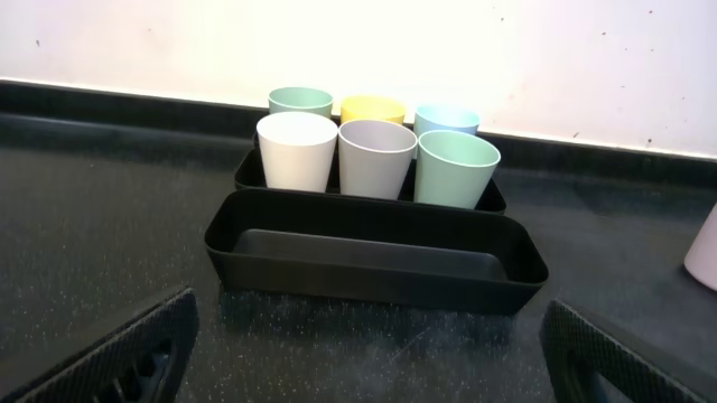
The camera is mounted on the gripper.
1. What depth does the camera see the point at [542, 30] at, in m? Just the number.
0.440
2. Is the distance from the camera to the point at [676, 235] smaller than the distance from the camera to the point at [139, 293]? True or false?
False.
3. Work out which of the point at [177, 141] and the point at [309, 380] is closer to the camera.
point at [309, 380]
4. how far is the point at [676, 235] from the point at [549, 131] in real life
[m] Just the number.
0.193
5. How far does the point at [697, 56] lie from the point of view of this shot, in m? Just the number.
0.446
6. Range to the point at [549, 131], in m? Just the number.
0.510
